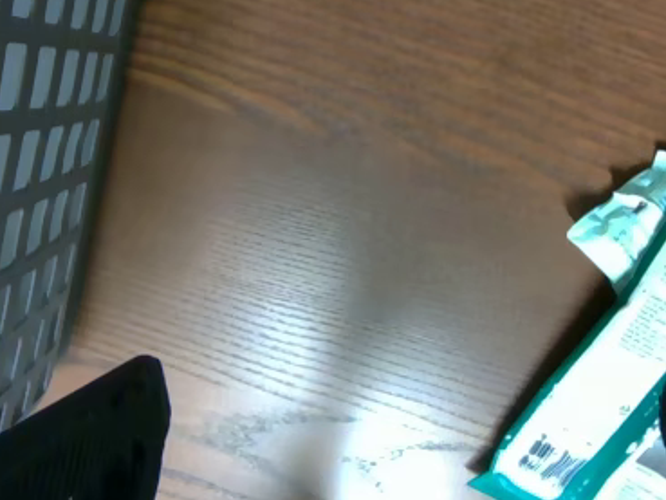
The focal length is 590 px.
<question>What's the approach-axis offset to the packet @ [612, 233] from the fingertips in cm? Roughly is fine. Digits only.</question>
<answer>24</answer>
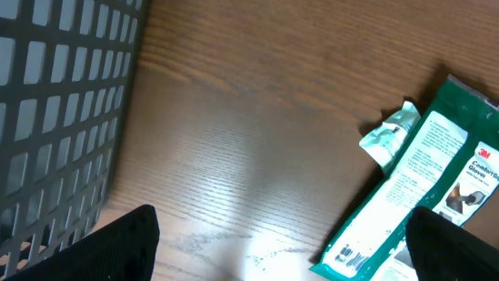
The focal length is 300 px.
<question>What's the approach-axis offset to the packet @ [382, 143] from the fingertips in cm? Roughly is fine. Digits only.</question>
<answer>24</answer>
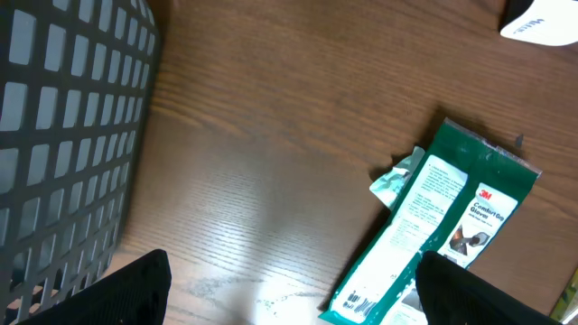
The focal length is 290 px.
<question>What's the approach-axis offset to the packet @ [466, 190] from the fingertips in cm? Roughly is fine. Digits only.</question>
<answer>22</answer>
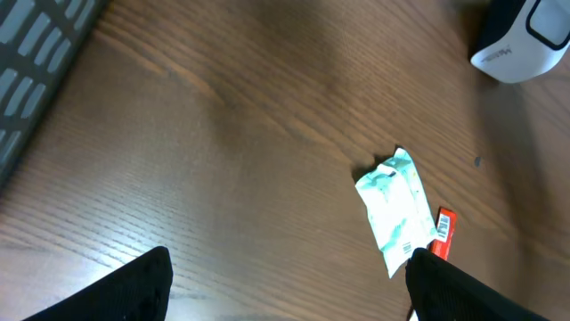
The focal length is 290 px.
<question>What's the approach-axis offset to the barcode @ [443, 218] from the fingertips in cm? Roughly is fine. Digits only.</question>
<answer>24</answer>
